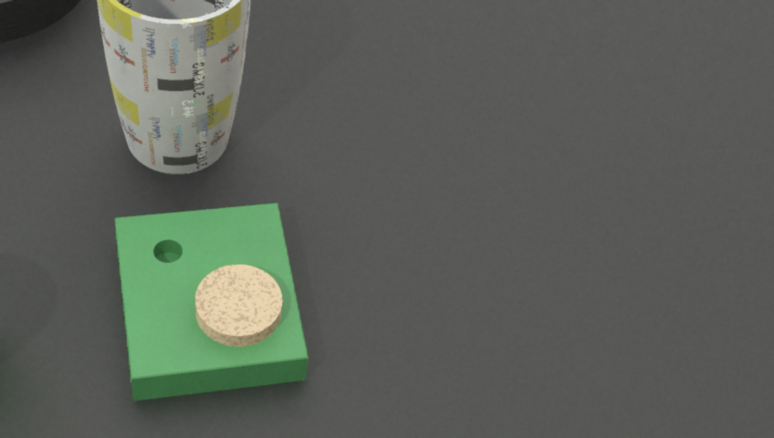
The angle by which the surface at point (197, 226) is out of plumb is 90°.
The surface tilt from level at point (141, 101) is 85°.
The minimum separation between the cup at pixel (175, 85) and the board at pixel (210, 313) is 1.2 in.
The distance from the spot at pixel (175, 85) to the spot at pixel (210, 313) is 3.6 in.
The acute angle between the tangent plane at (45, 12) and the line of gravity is 0°.
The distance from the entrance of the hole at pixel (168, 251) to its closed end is 0.3 in.
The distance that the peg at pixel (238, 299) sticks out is 0.3 in.
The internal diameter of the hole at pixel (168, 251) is 0.5 in.
